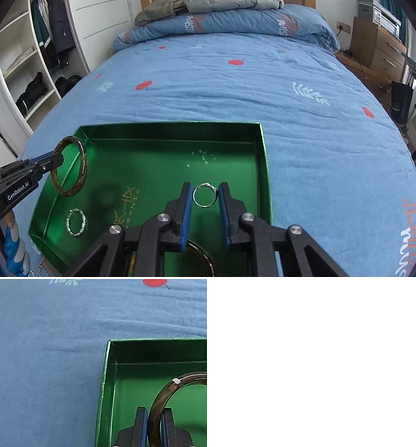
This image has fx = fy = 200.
> From where the camera stands, is the surface at (19, 315) or the surface at (132, 403) closer? Return JSON.
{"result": "surface at (132, 403)"}
> Need depth of the surface at (183, 391) from the camera. (Unit: cm) Return JSON.
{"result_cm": 16.9}
> Relative to the camera, is the surface at (127, 362) farther off than the surface at (142, 430)? Return JSON.
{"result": true}
> I want to know how far the surface at (2, 431) is from the camera. (Unit: cm) Return JSON.
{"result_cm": 18.2}
> Along the viewing direction, how far away is the surface at (184, 366)? (Unit: cm) Return JSON.
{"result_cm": 18.4}
> Estimate how far the surface at (19, 315) lies from the surface at (127, 362) in the physical scene. (Unit: cm) Return JSON.
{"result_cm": 23.3}
